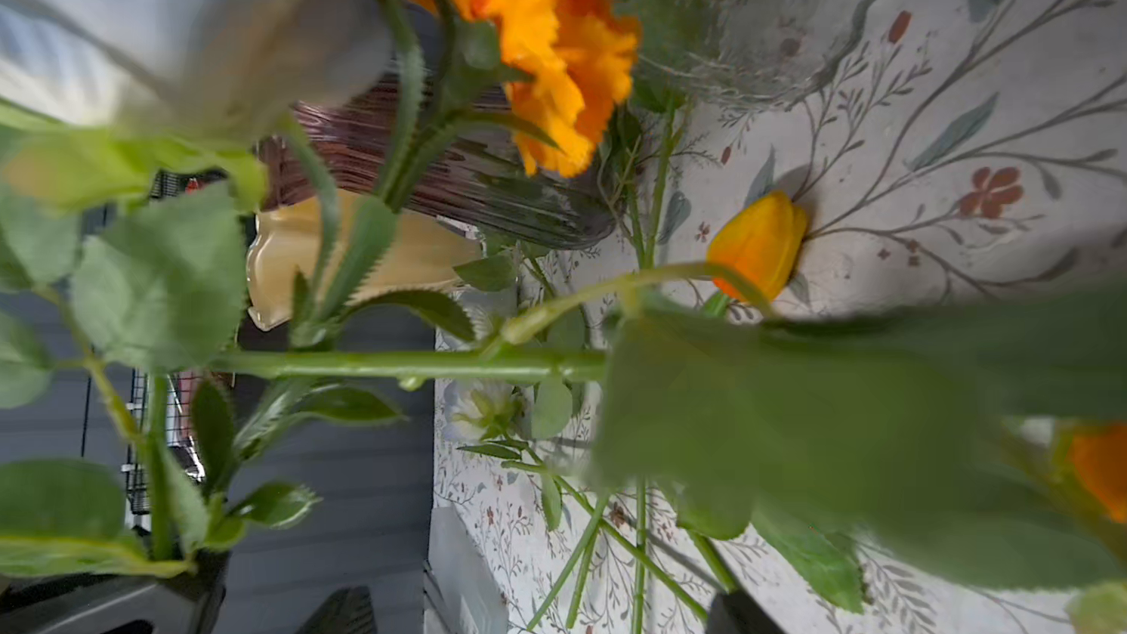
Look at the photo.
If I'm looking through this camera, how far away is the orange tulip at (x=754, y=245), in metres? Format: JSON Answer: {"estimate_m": 0.216}
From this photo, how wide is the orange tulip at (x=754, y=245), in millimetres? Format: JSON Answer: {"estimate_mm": 30}
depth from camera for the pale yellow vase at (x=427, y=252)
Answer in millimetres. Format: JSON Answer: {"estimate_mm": 467}
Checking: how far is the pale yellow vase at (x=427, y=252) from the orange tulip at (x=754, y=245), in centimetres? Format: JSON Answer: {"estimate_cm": 32.1}
